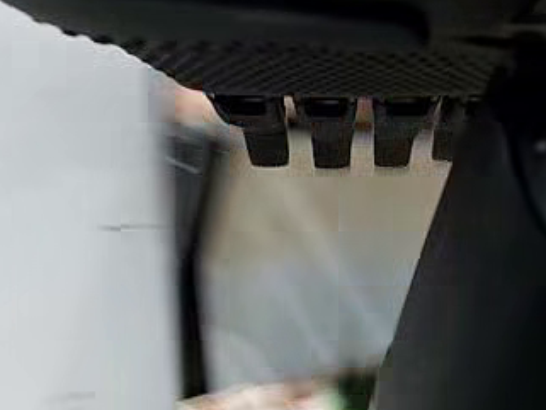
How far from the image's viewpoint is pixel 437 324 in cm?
6.7

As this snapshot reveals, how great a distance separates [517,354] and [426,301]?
1.5cm

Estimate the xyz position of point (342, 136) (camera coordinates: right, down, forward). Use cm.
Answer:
(1.9, -1.9, 14.2)

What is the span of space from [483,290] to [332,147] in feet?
0.313

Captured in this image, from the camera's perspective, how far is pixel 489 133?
5.7cm

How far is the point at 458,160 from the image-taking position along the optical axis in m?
0.065

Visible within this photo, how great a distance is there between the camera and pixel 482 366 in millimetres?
62

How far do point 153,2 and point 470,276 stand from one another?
0.048 metres

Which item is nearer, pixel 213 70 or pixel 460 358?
pixel 460 358

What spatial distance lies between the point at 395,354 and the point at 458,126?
0.055 m

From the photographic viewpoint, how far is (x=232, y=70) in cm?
8.8

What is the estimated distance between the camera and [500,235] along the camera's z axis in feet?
0.186

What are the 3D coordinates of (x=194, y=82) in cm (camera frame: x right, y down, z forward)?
(-1.4, -2.2, 9.8)

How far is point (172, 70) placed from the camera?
0.296 ft

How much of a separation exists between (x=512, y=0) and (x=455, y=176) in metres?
0.023

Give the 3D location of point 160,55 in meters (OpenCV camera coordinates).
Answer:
(-0.016, -0.022, 0.083)

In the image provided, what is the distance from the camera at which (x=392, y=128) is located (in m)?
0.127

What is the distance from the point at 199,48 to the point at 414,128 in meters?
0.065

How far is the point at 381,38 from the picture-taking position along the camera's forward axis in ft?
0.196
